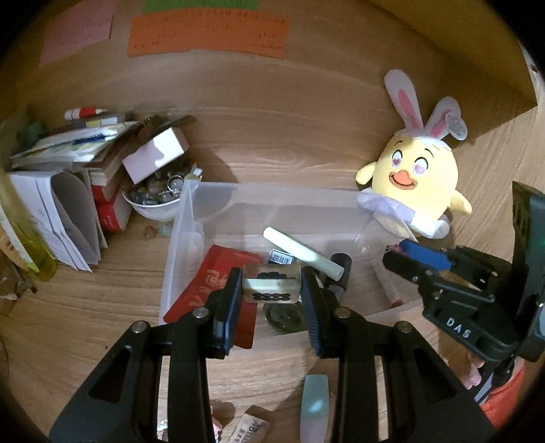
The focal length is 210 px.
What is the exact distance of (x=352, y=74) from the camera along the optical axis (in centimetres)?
24.0

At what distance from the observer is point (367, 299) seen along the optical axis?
223 mm

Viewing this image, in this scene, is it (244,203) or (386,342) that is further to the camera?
(244,203)

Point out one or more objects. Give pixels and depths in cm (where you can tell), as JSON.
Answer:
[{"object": "clear plastic bin", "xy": [180, 218]}, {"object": "mahjong tile", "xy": [271, 285], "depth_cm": 10.8}]

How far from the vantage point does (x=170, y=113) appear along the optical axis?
0.762 ft

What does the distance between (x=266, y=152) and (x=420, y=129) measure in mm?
265

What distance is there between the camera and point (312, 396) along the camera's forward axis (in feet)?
0.420

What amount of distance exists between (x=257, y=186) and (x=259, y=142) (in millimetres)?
111

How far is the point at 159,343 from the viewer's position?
0.200 ft

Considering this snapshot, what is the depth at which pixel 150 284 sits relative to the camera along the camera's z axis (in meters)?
0.191

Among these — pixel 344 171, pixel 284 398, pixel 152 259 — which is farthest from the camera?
pixel 344 171

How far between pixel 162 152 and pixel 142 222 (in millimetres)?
108

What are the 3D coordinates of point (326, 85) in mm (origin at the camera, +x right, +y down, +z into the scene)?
(79, -195, 251)

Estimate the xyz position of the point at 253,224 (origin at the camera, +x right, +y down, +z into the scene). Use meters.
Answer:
(-0.023, 0.005, 0.258)

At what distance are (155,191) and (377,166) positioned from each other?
34.3 centimetres

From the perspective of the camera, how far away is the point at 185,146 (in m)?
0.237

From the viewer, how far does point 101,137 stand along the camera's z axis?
0.138 meters

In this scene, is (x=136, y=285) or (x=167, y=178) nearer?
(x=136, y=285)
